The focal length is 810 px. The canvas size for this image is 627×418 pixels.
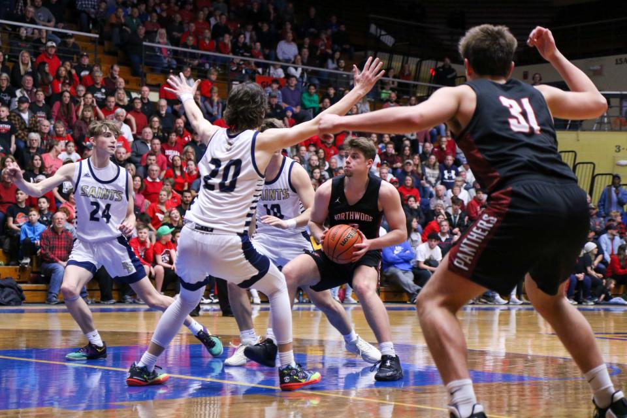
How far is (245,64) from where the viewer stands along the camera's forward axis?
69.0 ft

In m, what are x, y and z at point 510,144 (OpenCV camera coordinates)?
(0.93, -0.31, 3.85)

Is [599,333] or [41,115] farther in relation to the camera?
[41,115]

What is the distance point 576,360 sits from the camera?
4180 mm

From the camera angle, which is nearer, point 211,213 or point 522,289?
point 211,213

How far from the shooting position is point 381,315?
6.32m

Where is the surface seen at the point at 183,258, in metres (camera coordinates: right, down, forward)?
(-0.87, 0.33, 5.42)

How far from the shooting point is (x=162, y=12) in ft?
67.5

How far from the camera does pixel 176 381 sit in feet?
18.7

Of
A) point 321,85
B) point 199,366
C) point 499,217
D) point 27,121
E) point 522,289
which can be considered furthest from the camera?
point 321,85

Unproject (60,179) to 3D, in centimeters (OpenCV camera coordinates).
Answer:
(-221, -26, 710)

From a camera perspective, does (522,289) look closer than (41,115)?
No

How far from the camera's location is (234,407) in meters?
4.68

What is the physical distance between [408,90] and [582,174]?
6.06m

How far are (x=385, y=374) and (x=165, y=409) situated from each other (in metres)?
1.84

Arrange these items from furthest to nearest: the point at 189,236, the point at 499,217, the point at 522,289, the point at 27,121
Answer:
the point at 522,289 > the point at 27,121 > the point at 189,236 > the point at 499,217

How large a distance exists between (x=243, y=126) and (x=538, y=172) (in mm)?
2305

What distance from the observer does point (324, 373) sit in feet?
20.3

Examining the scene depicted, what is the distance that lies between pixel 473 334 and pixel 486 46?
628 centimetres

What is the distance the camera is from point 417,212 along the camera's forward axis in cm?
1850

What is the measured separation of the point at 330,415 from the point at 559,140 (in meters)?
23.2

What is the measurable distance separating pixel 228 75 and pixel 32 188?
1388 cm

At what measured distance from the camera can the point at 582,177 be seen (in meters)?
25.4
